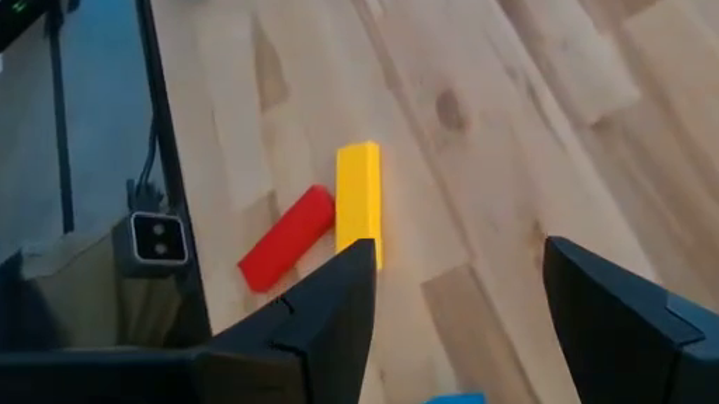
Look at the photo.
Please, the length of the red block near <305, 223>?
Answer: Tip to tip, the red block near <305, 223> measures about 9.3 centimeters.
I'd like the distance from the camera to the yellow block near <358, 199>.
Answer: The camera is separated from the yellow block near <358, 199> by 32.0 centimeters.
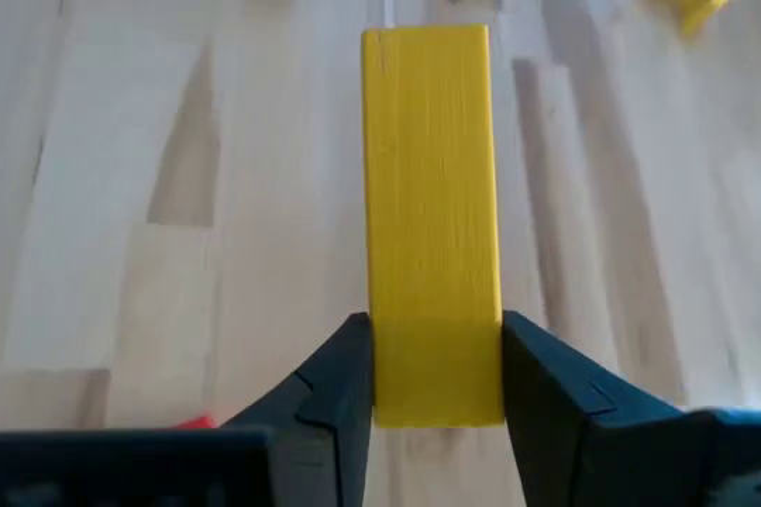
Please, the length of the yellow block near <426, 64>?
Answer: Tip to tip, the yellow block near <426, 64> measures about 9.0 centimeters.
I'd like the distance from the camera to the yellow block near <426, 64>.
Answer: The camera is separated from the yellow block near <426, 64> by 10.4 centimeters.
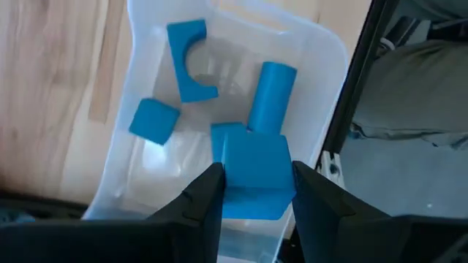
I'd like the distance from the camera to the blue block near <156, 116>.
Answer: The camera is separated from the blue block near <156, 116> by 18.7 centimeters.
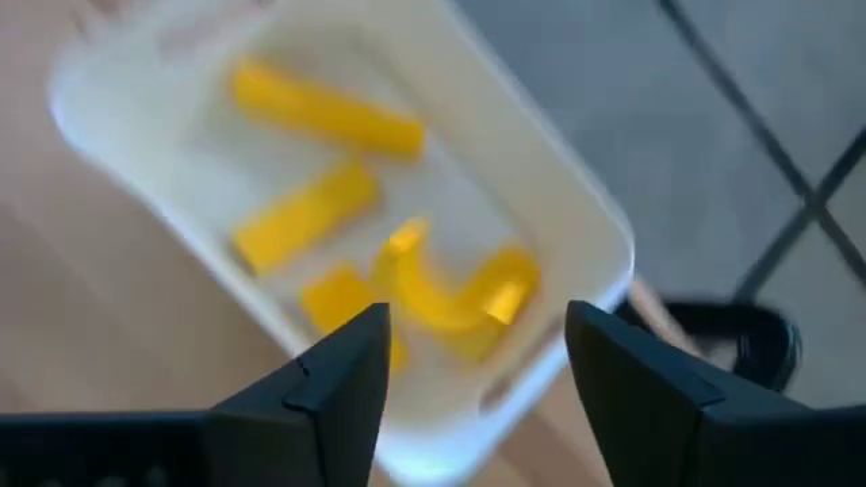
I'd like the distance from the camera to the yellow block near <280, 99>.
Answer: The camera is separated from the yellow block near <280, 99> by 21.1 centimeters.
